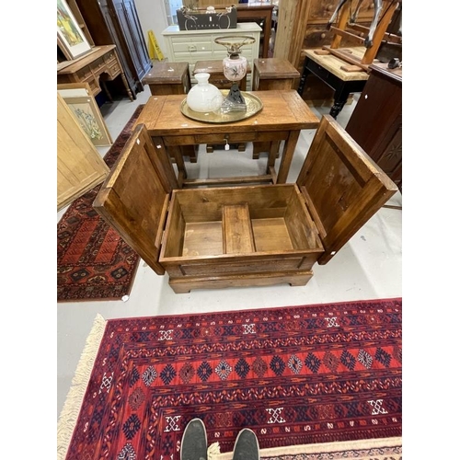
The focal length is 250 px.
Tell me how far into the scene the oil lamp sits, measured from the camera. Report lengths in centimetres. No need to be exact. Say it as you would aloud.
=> One hundred forty-four centimetres.
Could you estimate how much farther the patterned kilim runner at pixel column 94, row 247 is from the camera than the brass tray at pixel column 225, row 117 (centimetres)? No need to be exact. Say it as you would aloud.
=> Twenty-nine centimetres.
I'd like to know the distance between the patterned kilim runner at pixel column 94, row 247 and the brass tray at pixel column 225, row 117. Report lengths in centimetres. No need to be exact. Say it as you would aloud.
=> One hundred twenty-nine centimetres.
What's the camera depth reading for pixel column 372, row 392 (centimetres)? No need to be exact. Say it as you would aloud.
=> One hundred twenty-three centimetres.
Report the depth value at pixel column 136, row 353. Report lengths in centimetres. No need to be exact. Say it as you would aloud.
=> One hundred thirty-four centimetres.
